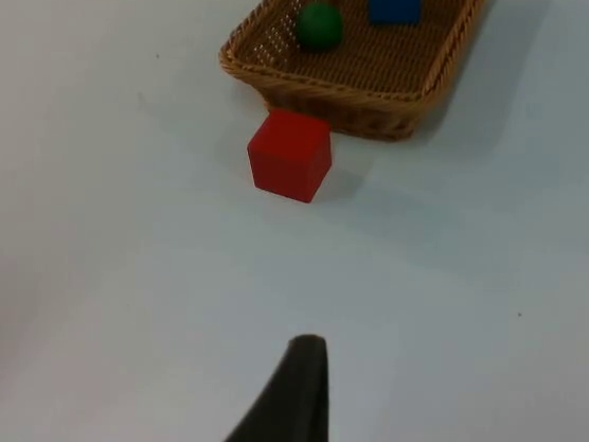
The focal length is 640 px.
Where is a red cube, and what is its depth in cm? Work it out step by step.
Location: (290, 151)
Edge pixels: (277, 193), (301, 115)
Apparent size = √((301 - 277)² + (193 - 115)²) = 82 px
Physical size ≈ 6.4 cm
Distance from the camera = focal length × physical size / apparent size = 640 × 6.4 / 82 = 50.0 cm
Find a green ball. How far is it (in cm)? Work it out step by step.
Location: (319, 20)
Edge pixels: (319, 0), (319, 50)
Apparent size = 50 - 0 = 50 px
Physical size ≈ 4.5 cm
Distance from the camera = focal length × physical size / apparent size = 640 × 4.5 / 50 = 57.6 cm
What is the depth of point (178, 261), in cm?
47.5
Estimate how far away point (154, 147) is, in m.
0.552
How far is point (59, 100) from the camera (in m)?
0.594
